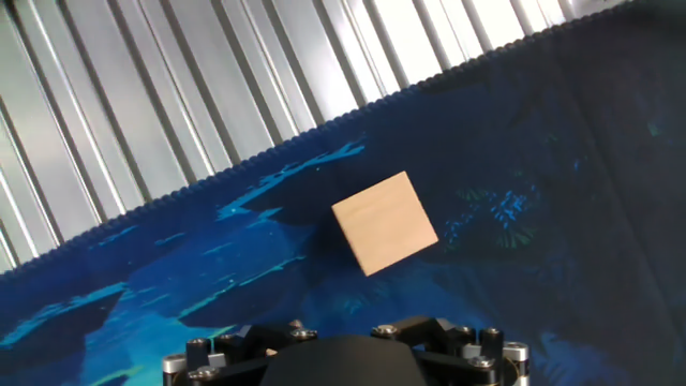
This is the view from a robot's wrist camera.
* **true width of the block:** 6.2 cm
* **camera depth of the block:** 36.1 cm
